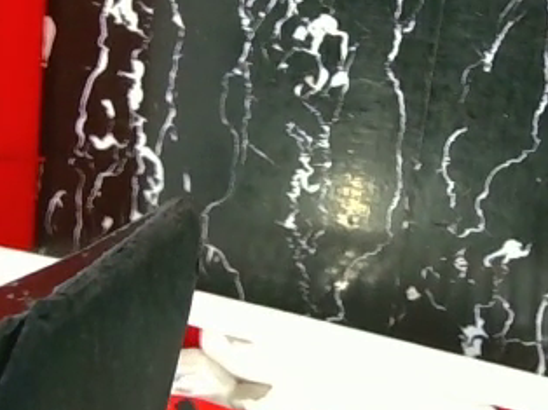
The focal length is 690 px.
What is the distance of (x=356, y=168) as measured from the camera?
1.176ft

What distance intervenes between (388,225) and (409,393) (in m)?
0.11

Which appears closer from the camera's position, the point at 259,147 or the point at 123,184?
the point at 259,147

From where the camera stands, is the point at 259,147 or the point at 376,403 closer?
the point at 376,403

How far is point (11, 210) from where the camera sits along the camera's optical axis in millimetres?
421

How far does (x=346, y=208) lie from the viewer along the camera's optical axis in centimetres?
36.3

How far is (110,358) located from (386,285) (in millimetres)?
256

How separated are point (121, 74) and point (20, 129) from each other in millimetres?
65

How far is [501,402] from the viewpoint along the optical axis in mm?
232

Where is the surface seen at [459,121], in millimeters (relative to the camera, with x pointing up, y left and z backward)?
(42, -93, -333)

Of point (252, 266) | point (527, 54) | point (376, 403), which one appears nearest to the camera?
point (376, 403)

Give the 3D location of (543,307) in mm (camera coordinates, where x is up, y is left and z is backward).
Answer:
(-51, -130, -322)

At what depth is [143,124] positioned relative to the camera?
414mm

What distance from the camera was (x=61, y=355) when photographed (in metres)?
0.10

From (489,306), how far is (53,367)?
0.27 m

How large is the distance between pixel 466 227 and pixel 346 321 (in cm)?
8.2

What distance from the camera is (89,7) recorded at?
0.42 metres

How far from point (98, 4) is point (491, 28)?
9.32 inches

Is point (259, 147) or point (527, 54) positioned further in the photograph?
point (259, 147)

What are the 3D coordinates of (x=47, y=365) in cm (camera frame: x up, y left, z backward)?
(-2.0, 2.8, -9.6)

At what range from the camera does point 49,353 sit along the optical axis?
0.10 m

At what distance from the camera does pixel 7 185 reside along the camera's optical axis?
1.370 feet

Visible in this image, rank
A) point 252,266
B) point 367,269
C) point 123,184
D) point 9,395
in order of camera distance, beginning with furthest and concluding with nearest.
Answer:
point 123,184 → point 252,266 → point 367,269 → point 9,395
